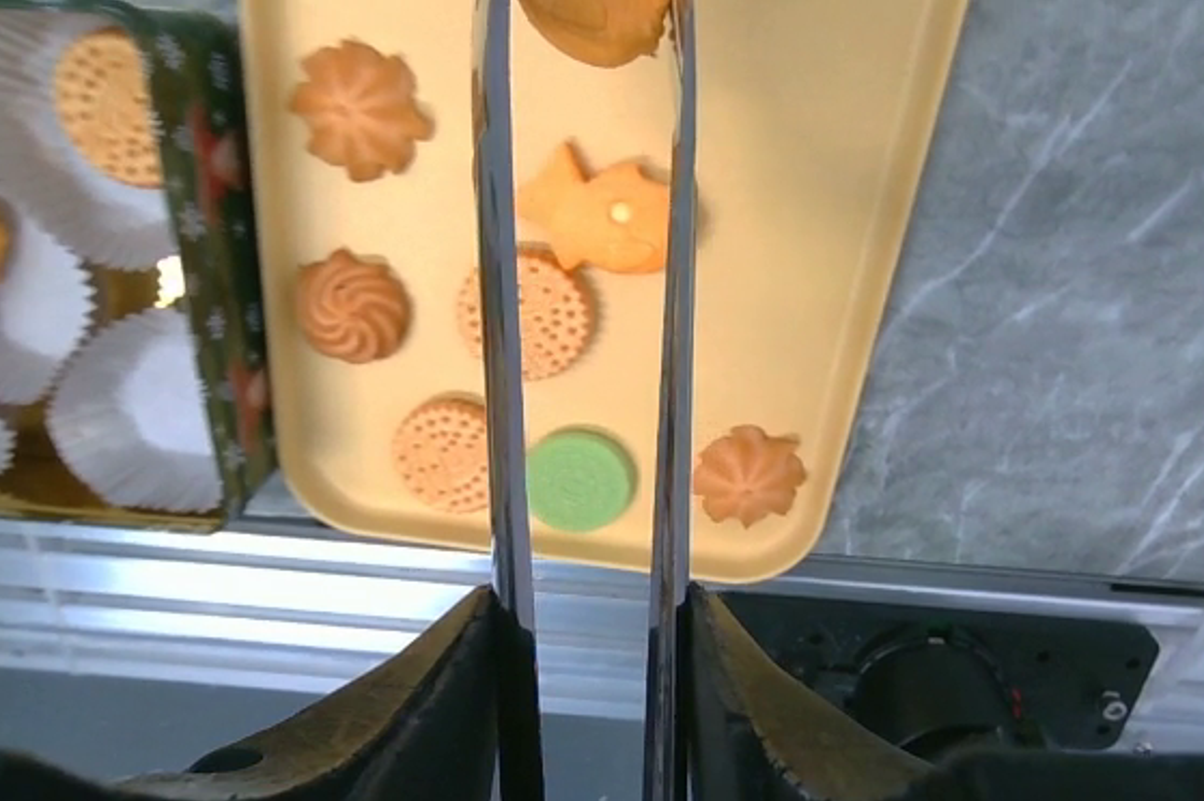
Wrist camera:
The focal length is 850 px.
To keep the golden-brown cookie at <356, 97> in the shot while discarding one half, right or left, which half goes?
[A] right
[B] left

A

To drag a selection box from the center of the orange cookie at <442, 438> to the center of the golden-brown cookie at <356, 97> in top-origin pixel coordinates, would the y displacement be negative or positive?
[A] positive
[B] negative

B

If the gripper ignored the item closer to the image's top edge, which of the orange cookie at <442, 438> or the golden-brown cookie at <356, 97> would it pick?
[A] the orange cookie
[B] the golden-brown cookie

A

